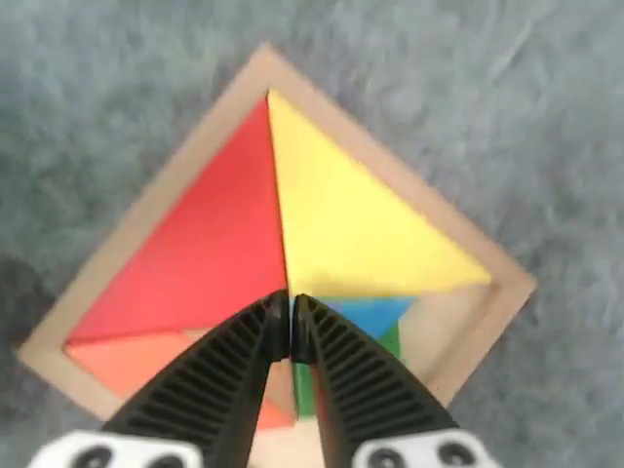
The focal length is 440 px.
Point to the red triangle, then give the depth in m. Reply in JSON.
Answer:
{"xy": [206, 245], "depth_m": 0.142}

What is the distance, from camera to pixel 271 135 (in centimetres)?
14.4

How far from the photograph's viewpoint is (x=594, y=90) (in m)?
0.159

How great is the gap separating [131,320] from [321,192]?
72 millimetres

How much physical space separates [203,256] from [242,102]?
5.1 centimetres

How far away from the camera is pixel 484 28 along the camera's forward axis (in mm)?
155

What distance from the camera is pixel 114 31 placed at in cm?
14.3

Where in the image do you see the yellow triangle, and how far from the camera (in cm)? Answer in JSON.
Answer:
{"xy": [351, 224], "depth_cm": 14.6}

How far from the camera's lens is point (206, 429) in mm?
80

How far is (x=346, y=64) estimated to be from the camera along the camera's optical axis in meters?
0.151

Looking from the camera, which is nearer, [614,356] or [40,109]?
[40,109]

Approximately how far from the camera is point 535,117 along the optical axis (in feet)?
0.515

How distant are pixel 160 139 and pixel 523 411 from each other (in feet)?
0.518

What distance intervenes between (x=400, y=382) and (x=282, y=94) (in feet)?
0.312

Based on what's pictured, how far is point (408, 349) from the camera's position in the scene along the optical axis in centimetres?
15.3

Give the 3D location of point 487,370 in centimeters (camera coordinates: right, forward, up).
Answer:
(6.4, 15.9, -5.1)

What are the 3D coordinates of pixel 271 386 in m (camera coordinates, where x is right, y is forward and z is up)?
(-0.011, 0.142, -0.051)
